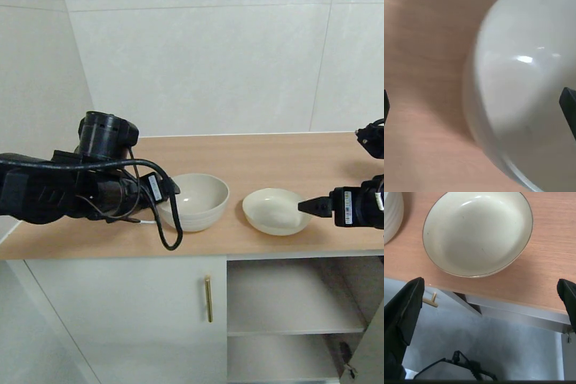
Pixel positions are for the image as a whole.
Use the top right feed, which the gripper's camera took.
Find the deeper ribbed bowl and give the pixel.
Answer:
[552, 82]

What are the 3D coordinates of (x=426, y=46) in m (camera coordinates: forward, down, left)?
(0.153, -0.033, 0.036)

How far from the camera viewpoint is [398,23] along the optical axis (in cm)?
14.8

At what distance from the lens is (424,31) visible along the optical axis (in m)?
0.16

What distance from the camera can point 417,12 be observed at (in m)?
0.16

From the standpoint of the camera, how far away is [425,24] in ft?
0.52

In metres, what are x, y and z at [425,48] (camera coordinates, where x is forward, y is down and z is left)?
(0.153, -0.031, 0.036)

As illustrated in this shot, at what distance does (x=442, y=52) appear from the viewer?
0.520ft

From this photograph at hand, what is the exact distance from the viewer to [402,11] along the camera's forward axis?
151 millimetres

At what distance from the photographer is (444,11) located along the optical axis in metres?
0.17

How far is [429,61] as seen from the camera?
0.15 metres
